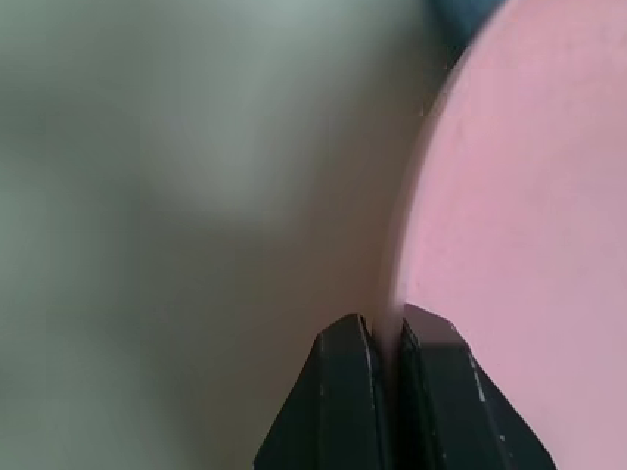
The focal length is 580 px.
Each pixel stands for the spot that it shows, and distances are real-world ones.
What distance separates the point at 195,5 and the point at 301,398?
0.11 meters

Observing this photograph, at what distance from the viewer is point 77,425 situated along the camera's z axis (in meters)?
0.11

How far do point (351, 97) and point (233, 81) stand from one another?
3.4 centimetres

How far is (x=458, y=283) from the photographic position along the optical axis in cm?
12.0

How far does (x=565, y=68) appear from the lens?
0.14 meters

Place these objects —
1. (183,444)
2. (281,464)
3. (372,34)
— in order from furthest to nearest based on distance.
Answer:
(372,34), (183,444), (281,464)

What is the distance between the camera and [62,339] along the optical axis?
111mm

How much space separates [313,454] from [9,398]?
6.8cm

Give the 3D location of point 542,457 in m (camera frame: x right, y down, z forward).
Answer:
(0.026, 0.025, 0.064)

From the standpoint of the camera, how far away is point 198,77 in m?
0.14

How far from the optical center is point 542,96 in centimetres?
13.8

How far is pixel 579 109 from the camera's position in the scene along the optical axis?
146 mm

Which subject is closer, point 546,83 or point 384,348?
point 384,348

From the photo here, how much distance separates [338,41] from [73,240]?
9.1 centimetres

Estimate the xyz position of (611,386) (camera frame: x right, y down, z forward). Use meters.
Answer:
(0.074, 0.038, 0.141)

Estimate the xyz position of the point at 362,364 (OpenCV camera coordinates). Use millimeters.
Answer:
(6, 17, 74)

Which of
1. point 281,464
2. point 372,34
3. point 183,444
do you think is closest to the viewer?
point 281,464

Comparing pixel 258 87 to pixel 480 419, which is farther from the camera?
pixel 258 87

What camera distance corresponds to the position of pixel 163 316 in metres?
0.12

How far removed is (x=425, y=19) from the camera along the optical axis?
7.33 inches

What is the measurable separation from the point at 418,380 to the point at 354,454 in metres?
0.01

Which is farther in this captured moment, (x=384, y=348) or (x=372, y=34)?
(x=372, y=34)

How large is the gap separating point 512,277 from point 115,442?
9.0 centimetres
